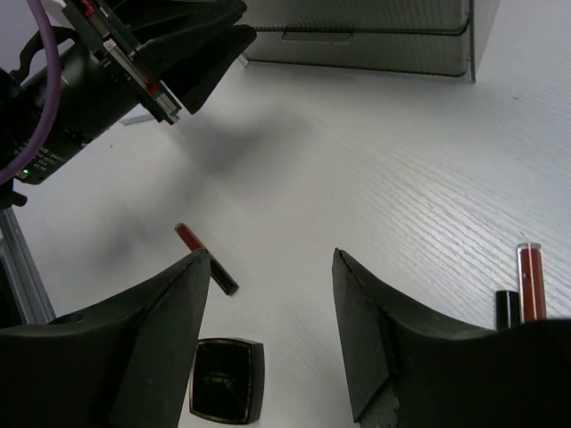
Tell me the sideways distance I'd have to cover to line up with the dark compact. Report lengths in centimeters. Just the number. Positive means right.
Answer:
-4.3
